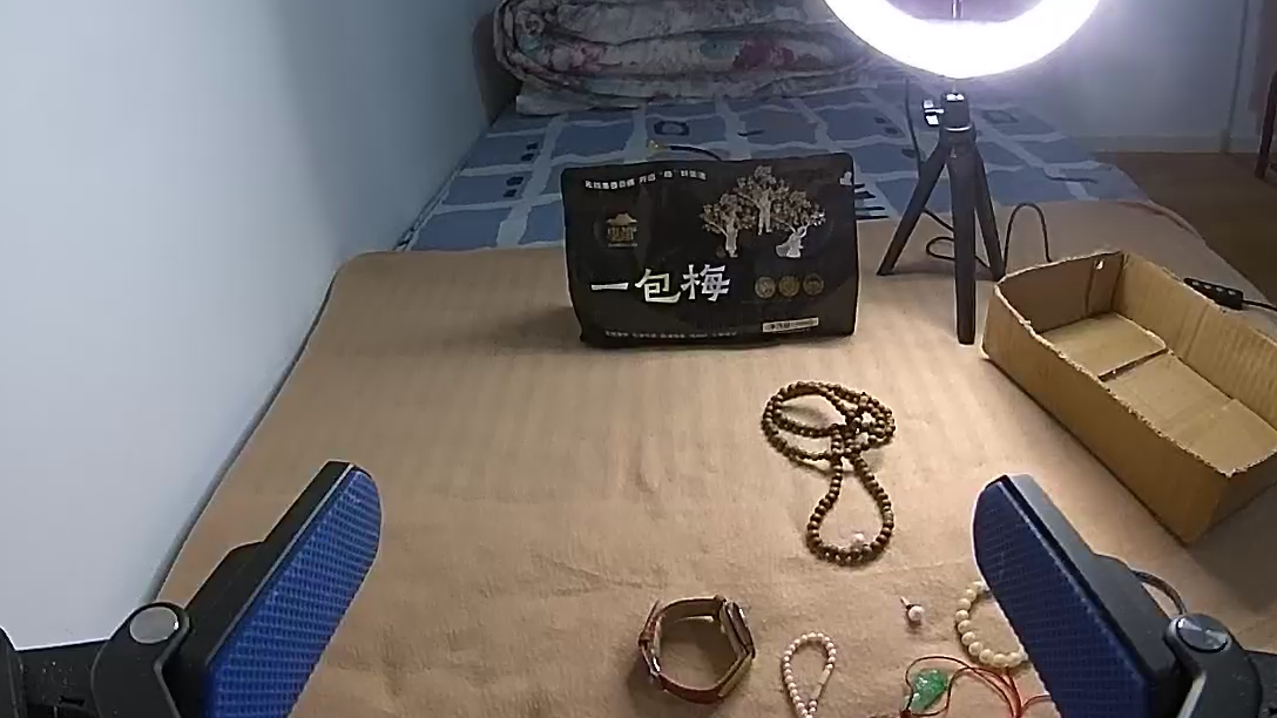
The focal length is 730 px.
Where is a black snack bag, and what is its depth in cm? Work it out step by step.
Location: (713, 251)
Opposite edges: (564, 257), (857, 245)
Size in pixels = sqrt((857 - 564)^2 + (257 - 245)^2) = 293 px
Actual size ≈ 23.9 cm
Distance from the camera = focal length * actual size / size in pixels = 730 * 23.9 / 293 = 59.5 cm
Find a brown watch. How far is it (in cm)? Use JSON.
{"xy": [697, 647], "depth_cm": 34.6}
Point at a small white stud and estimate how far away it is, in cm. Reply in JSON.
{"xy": [912, 611], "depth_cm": 34.6}
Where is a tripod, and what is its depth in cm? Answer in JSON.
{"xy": [963, 194], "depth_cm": 57.4}
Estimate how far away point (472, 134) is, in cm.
124.8
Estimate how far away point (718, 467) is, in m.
0.469
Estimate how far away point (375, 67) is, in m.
0.837
